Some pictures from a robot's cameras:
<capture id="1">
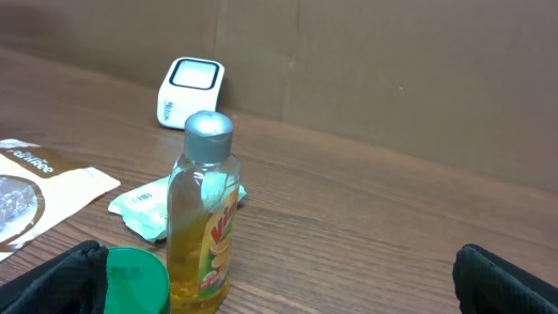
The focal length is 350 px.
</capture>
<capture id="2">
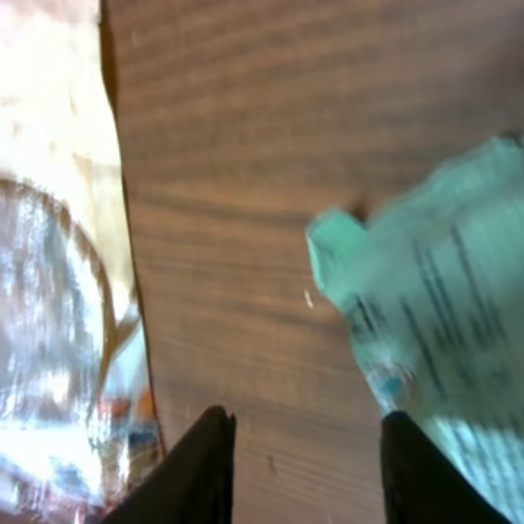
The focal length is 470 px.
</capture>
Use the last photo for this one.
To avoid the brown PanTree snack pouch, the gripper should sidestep right.
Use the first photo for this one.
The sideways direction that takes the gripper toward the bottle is left.
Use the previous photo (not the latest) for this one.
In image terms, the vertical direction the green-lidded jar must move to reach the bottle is up.
